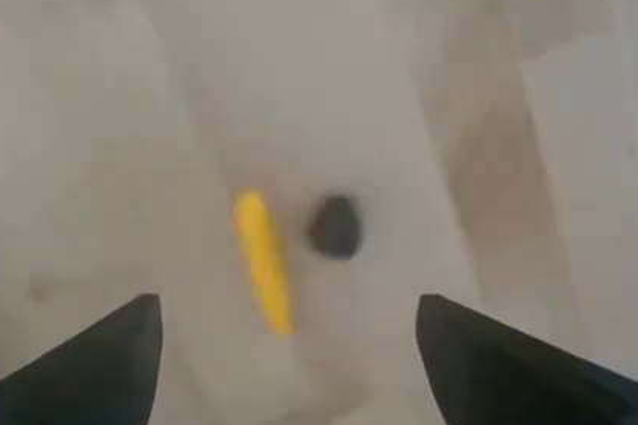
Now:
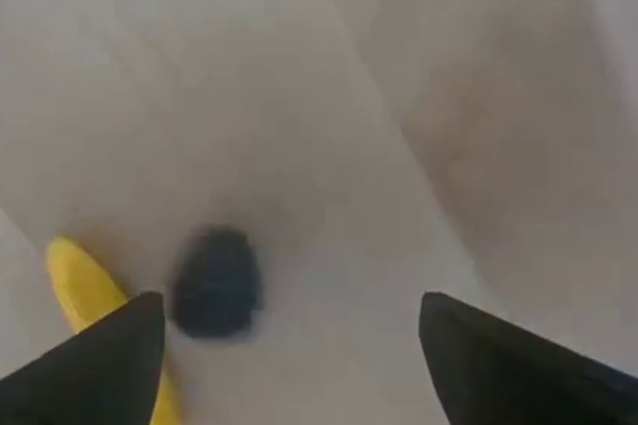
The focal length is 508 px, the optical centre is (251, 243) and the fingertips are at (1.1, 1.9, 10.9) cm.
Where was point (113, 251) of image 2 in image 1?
[277, 200]
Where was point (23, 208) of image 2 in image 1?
[230, 170]
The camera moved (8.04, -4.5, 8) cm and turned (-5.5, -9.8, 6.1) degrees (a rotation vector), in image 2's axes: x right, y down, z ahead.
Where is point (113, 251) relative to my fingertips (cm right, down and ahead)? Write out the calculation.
Match in image 1: (277, 200)
Lens distortion: small
Without the rotation = (277, 200) rotated by (5.5, 9.8, -6.1) degrees = (359, 141)
Parallax in x = 359 - 113 = 246 px
Pixels from centre = 359 - 251 = 108 px
Depth = (focal length * move right - pixels from centre * move ahead) / parallax = (508 * 8.04 - 108 * 8) / 246 = (4084.32 - 864) / 246 = 3220.32 / 246 = 13.1 cm
Right of the camera = (x - centre x) * depth / focal length = (113 - 251) * 13.1 / 508 = -3.6 cm
Down from the camera = (y - centre y) * depth / focal length = (251 - 243) * 13.1 / 508 = 0.2 cm
From the fingertips = (right, down, depth) - fingertips = (-3.6, 0.2, 13.1) - (1.1, 1.9, 10.9) = (-4.7, -1.7, 2.2) cm
Between the fingers? no
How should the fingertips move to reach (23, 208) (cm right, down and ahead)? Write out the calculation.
Match in image 1: (230, 170)
Lens distortion: small
Without the rotation = (230, 170) rotated by (5.5, 9.8, -6.1) degrees = (307, 117)
Parallax in x = 307 - 23 = 284 px
Pixels from centre = 307 - 251 = 56 px
Depth = (focal length * move right - pixels from centre * move ahead) / parallax = (508 * 8.04 - 56 * 8) / 284 = (4084.32 - 448) / 284 = 3636.32 / 284 = 12.8 cm
Right of the camera = (x - centre x) * depth / focal length = (23 - 251) * 12.8 / 508 = -5.7 cm
Down from the camera = (y - centre y) * depth / focal length = (208 - 243) * 12.8 / 508 = -0.9 cm
From the fingertips = (right, down, depth) - fingertips = (-5.7, -0.9, 12.8) - (1.1, 1.9, 10.9) = (-6.8, -2.8, 1.9) cm
Between the fingers? no
